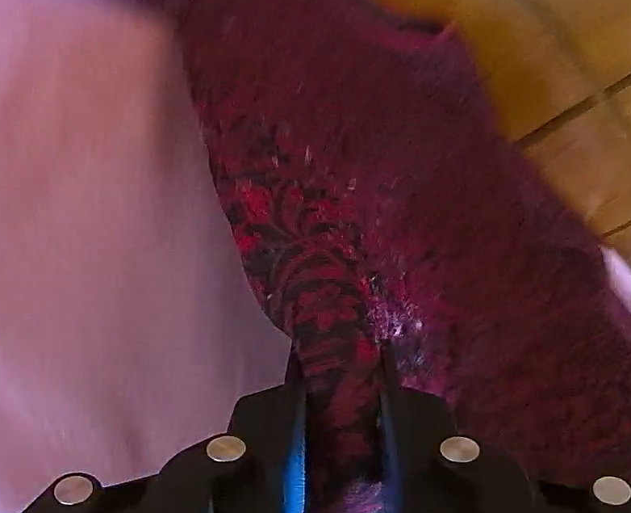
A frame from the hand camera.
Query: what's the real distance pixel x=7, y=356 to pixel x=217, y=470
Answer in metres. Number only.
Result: 0.109
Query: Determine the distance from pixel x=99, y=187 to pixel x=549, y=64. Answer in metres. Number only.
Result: 0.574
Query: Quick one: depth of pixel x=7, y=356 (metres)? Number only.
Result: 0.141
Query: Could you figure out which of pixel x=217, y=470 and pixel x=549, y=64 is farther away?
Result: pixel x=549, y=64
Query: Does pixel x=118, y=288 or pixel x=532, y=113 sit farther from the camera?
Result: pixel x=532, y=113
